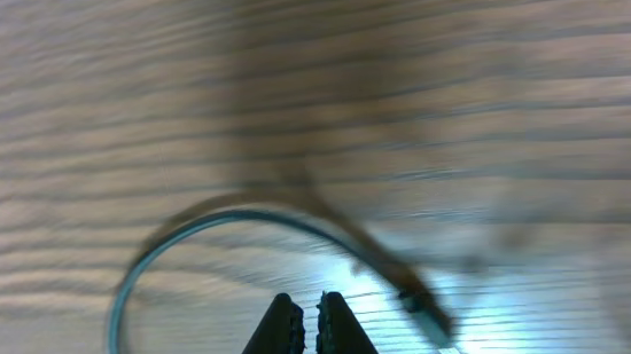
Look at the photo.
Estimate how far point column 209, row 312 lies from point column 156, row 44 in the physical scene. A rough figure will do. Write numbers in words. Eleven centimetres
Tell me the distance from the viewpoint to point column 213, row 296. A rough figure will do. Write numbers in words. Fifteen centimetres
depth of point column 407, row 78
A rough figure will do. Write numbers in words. Thirteen centimetres
